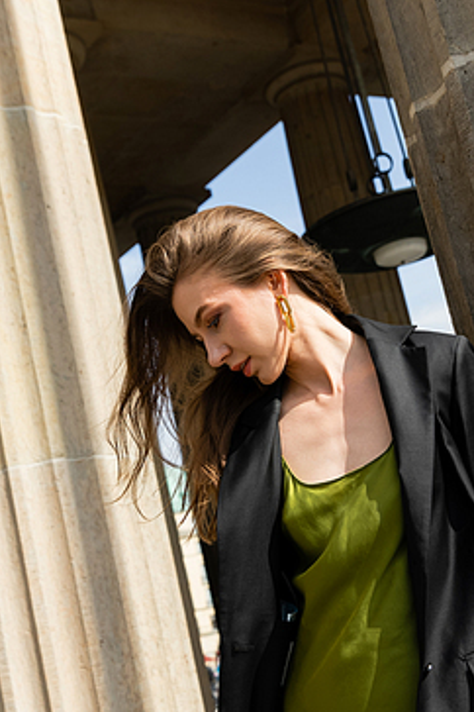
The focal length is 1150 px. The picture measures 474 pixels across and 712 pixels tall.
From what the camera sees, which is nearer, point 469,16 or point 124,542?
point 469,16

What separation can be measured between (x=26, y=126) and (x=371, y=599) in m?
3.59

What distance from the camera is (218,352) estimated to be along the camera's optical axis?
2.46 metres

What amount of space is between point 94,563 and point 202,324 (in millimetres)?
2580

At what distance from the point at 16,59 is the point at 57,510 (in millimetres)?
2051

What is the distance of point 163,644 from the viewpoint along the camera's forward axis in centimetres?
487

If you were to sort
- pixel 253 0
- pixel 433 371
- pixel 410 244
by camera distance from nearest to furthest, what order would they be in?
pixel 433 371, pixel 410 244, pixel 253 0

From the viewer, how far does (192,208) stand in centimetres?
2156

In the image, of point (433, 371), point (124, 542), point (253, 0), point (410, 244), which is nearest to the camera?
point (433, 371)

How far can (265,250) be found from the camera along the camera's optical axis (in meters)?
2.46

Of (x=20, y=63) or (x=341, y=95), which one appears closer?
(x=20, y=63)

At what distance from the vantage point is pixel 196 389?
267 cm

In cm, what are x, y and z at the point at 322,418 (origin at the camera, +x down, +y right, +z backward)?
(13, 18, -241)

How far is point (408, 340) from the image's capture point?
235 cm

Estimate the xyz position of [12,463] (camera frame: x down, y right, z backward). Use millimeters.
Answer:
(450, -933, -4809)

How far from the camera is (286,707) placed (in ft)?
7.50

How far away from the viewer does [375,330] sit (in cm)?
240

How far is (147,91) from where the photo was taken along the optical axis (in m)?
18.1

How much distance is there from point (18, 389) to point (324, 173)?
12.7 m

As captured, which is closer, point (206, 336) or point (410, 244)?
point (206, 336)

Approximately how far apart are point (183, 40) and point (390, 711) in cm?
1520

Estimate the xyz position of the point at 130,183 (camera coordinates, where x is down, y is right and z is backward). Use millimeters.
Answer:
(-3173, -1967, -21444)

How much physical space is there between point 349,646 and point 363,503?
0.27m
